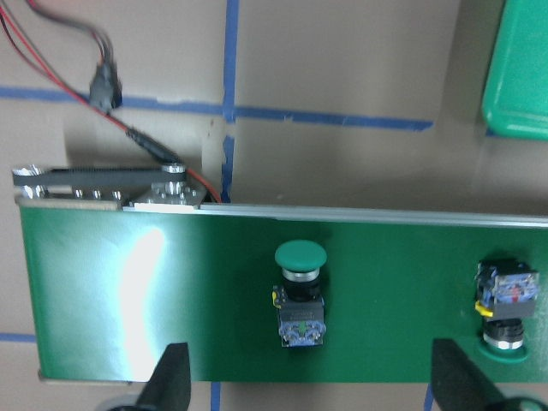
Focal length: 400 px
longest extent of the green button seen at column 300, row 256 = 3.9 cm.
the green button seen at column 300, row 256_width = 2.4 cm.
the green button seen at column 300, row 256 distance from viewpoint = 30.3 cm.
